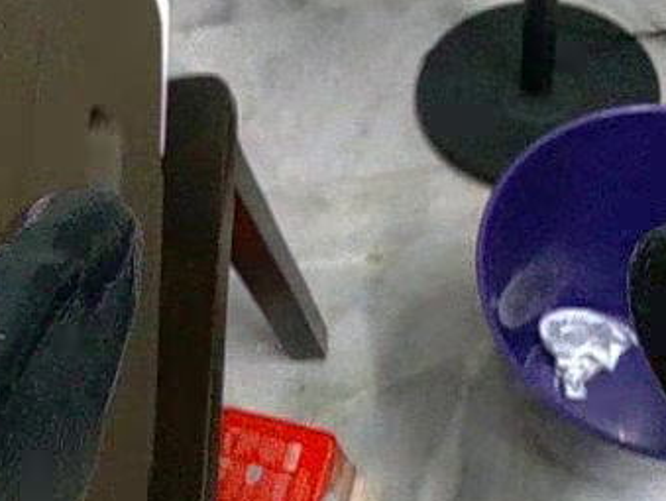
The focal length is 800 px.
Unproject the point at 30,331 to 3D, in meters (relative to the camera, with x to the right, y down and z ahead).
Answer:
(-0.026, 0.007, 0.068)

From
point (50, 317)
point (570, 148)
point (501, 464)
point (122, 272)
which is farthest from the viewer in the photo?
point (501, 464)

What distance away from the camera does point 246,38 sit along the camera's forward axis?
1.08m

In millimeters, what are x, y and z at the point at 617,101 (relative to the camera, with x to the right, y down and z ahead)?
(330, -173, 912)

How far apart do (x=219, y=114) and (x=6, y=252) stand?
420 mm

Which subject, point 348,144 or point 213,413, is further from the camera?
point 348,144

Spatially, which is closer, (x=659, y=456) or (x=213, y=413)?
(x=213, y=413)

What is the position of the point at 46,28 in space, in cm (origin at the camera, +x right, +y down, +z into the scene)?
(-10.4, -8.1, 28.5)

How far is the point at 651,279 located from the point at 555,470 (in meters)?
0.73

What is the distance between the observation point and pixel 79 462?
0.09 metres

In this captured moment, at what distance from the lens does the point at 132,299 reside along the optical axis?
0.331ft

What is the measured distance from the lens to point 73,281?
0.08 m

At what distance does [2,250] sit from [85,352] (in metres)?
0.01

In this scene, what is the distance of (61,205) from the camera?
0.290 feet

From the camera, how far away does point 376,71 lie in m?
1.01

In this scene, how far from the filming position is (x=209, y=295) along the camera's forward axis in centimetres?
42.5

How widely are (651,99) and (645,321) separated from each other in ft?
2.92

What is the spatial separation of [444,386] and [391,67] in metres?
0.42

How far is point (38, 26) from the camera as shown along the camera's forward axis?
0.28m

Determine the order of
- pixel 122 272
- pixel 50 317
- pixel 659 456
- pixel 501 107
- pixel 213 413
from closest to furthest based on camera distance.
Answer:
pixel 50 317 → pixel 122 272 → pixel 213 413 → pixel 659 456 → pixel 501 107

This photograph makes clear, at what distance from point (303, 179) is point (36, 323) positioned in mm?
895

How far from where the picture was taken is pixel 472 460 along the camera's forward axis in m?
0.79

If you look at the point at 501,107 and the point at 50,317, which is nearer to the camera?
the point at 50,317
